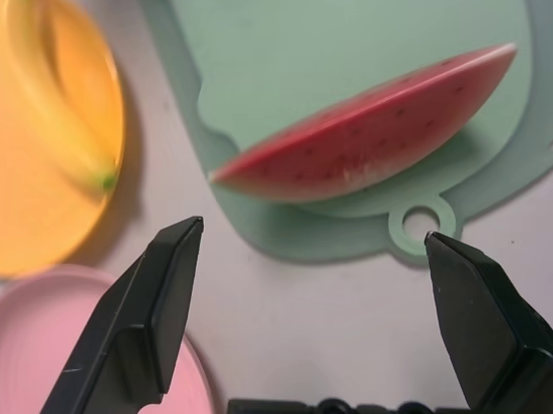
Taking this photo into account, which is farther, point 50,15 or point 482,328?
point 50,15

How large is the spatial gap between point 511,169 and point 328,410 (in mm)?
169

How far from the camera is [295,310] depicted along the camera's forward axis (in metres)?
0.221

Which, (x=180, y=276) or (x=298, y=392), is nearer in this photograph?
(x=180, y=276)

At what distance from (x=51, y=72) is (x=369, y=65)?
0.704 feet

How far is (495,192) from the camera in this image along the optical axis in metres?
0.187

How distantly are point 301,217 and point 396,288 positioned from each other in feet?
0.204

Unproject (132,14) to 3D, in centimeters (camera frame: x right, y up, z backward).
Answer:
(-9.6, 12.9, -26.8)

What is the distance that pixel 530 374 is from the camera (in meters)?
0.076

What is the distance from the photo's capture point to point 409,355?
0.200m

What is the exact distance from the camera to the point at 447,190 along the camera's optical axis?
0.631 feet

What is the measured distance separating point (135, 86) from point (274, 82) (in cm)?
9.7

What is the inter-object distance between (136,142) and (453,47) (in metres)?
0.195

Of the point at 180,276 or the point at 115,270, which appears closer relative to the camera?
the point at 180,276

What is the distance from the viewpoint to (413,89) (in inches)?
5.33

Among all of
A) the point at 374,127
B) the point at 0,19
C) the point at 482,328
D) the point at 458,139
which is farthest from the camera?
the point at 0,19

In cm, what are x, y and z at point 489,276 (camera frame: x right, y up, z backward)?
(5.0, -1.6, -9.2)

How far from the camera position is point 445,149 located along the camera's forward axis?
0.633ft

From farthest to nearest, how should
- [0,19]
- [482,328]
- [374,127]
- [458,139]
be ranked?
[0,19]
[458,139]
[374,127]
[482,328]

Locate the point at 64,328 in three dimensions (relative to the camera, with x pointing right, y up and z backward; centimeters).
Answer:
(-14.5, -8.3, -26.8)

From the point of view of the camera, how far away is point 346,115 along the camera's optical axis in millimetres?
140

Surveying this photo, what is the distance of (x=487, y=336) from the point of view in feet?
0.281

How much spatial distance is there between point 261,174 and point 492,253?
0.402 feet
